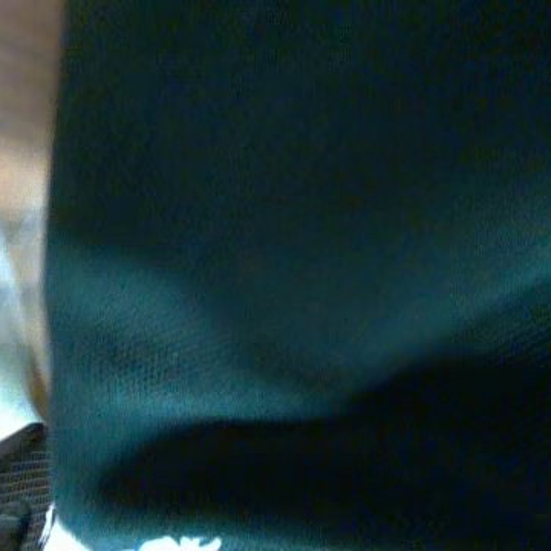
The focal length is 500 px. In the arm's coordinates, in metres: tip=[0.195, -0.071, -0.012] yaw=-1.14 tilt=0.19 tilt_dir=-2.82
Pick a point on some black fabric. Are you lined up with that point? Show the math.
Black fabric: at (395, 273)
Spot straight below the gripper: (250, 452)
Error right in the picture ≈ 0.020 m
Error up in the picture ≈ 0.044 m
Picture right, in the arm's axes = (cos(yaw), sin(yaw)) = (cos(-1.14), sin(-1.14)) = (0.418, -0.909)
Picture up, in the arm's axes = (-sin(yaw), cos(yaw)) = (0.909, 0.418)
Move = error right · picture right + error up · picture up = 0.020 · (0.418, -0.909) + 0.044 · (0.909, 0.418) = (0.048, 0.000) m
Target = tip + move = (0.195, -0.071) + (0.048, 0.000) = (0.243, -0.071) m
Distance to move = √(0.048² + 0.000²) = 0.048 m
Lined up (within 0.02 m)? 0.048 ≥ 0.02, so no
